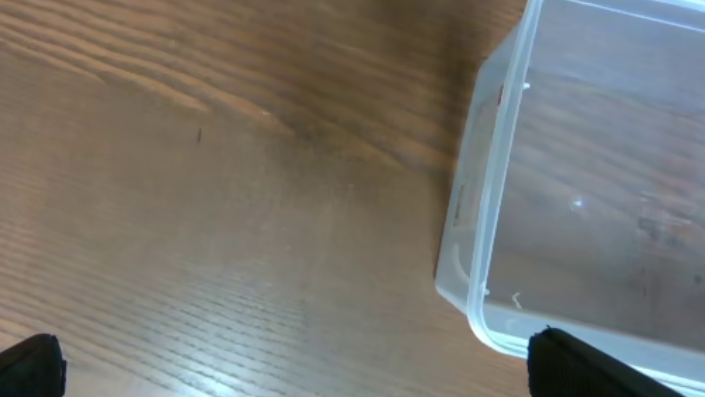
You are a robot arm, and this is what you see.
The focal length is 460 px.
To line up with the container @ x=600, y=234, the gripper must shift right.
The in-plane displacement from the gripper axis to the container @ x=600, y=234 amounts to 8 inches right and 4 inches down.
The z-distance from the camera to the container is 12 inches.
